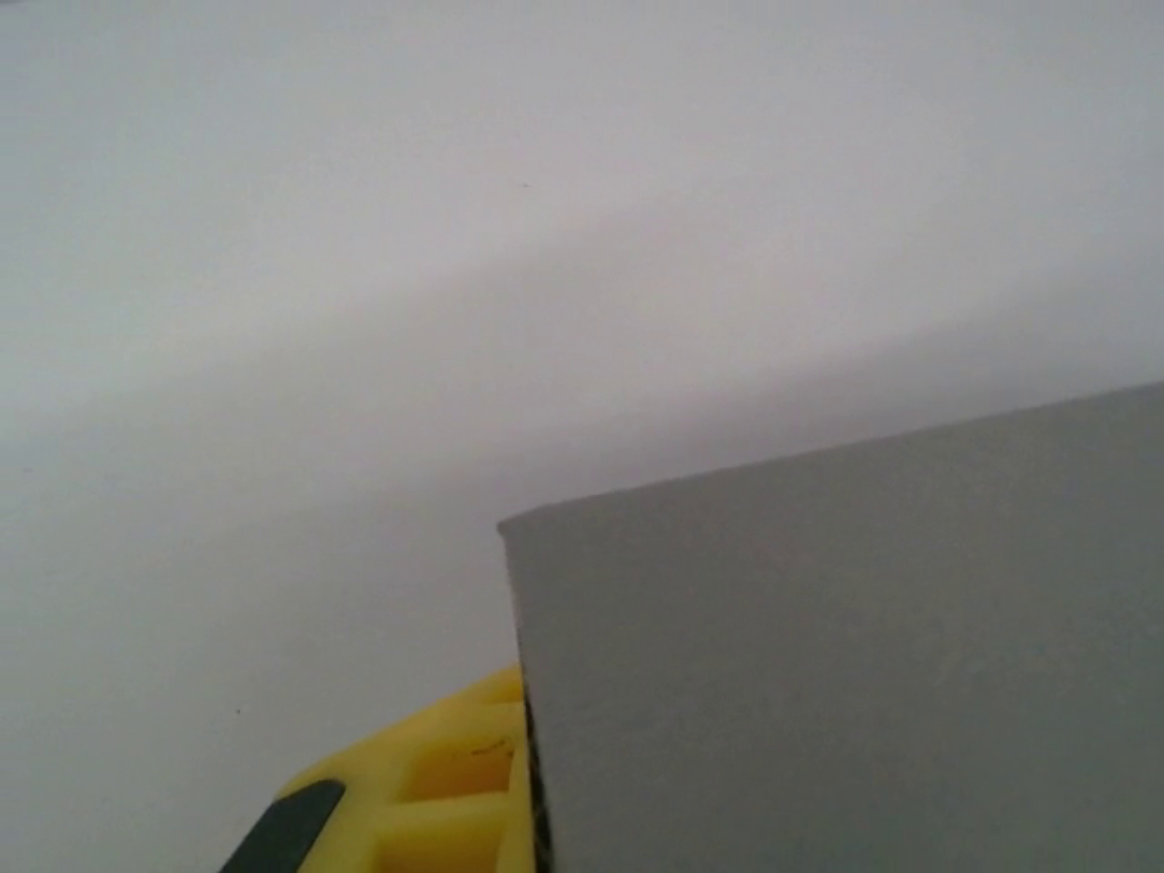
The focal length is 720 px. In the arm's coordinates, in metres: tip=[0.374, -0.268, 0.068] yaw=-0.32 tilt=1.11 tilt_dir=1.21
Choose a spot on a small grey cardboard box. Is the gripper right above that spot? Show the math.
Small grey cardboard box: pixel (721, 695)
Where the gripper would land: (567, 786)
Gap right in the image ≈ 0.012 m
Gap up in the image ≈ -0.007 m (measured parallel to the ground, though from here the point appears above the landing spot)
Image right, in the arm's axes = (cos(yaw), sin(yaw)) = (cos(-0.32), sin(-0.32)) = (0.949, -0.315)
Image up, in the arm's axes = (-sin(yaw), cos(yaw)) = (0.315, 0.949)
Move = gap right * image right + gap up * image up = 0.012 * (0.949, -0.315) + (-0.007) * (0.315, 0.949) = (0.009, -0.010) m
New position = tip + move = (0.374, -0.268) + (0.009, -0.010) = (0.383, -0.278) m
Distance to move = sqrt(0.009^2 + (-0.010)^2) = 0.013 m
Lined up (within 0.02 m)? 0.013 < 0.02, so yes
